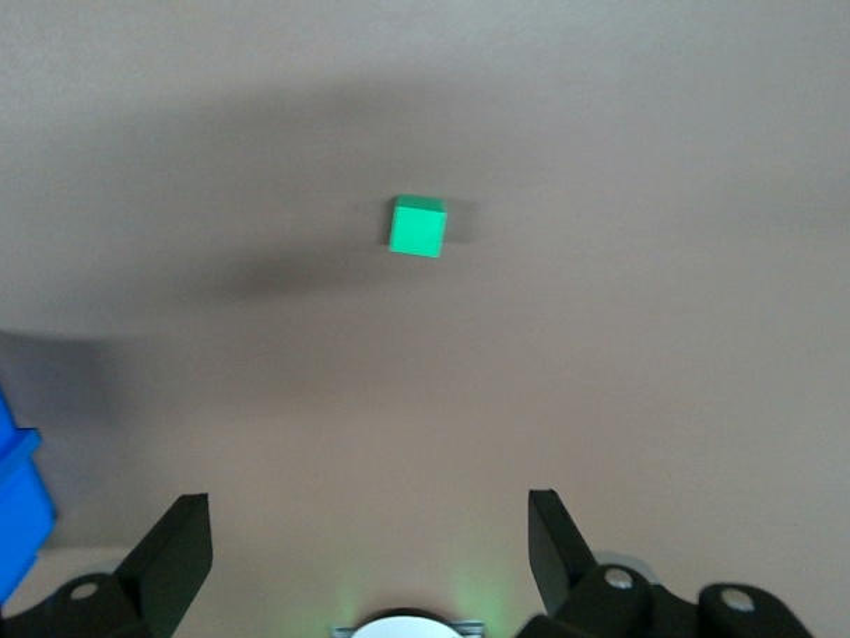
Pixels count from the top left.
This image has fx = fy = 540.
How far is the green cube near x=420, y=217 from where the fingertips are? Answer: It's 268 millimetres.
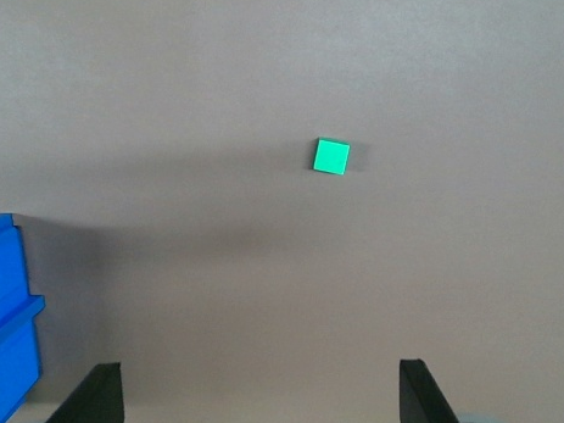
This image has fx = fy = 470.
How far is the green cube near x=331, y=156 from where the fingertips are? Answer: It's 402 millimetres.
